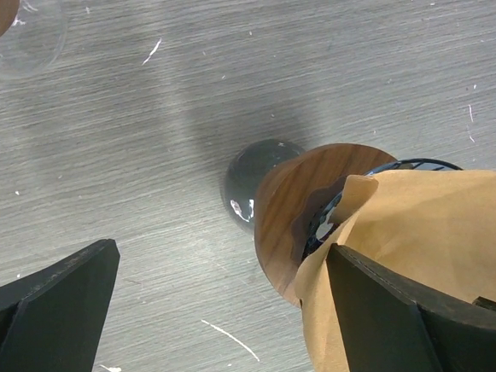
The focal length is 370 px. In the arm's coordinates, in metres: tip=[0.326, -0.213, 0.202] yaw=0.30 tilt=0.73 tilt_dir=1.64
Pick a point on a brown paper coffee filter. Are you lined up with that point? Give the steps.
Brown paper coffee filter: at (469, 229)
Spot straight below the gripper: (180, 193)
Gap right in the image ≈ 0.101 m
Gap up in the image ≈ 0.009 m, after correcting for the viewing angle (in raw pixels, the point is below the landing spot)
Image right, in the arm's axes = (cos(yaw), sin(yaw)) = (cos(0.30), sin(0.30)) = (0.955, 0.296)
Image up, in the arm's axes = (-sin(yaw), cos(yaw)) = (-0.296, 0.955)
Move = gap right * image right + gap up * image up = 0.101 * (0.955, 0.296) + 0.009 * (-0.296, 0.955) = (0.094, 0.038) m
New position = tip + move = (0.326, -0.213) + (0.094, 0.038) = (0.420, -0.175) m
Length of the move = sqrt(0.094^2 + 0.038^2) = 0.101 m
Lined up (within 0.02 m)? 0.101 >= 0.02, so no
